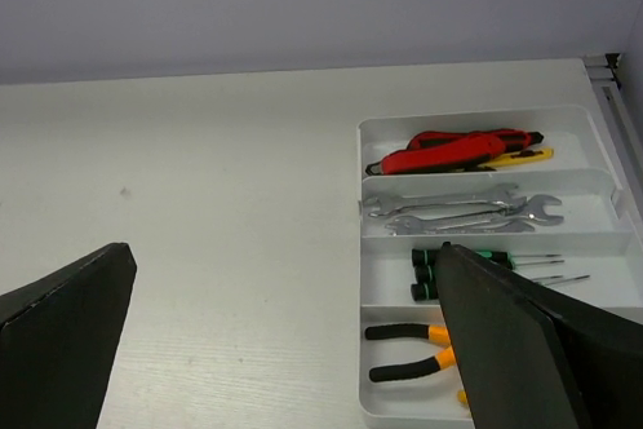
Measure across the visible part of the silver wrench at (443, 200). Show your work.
Physical size ≈ 16.6 cm
Edges: (363, 205), (512, 196)
Apparent size = √((512 - 363)² + (205 - 196)²) = 149 px
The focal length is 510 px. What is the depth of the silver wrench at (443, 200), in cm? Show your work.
Depth = focal length · physical size / apparent size = 510 · 16.6 / 149 = 56.8 cm
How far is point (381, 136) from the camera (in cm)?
65.3
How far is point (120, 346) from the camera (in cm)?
53.1
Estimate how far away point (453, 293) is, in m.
0.132
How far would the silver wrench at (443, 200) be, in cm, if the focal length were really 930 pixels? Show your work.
Depth = focal length · physical size / apparent size = 930 · 16.6 / 149 = 103.6 cm
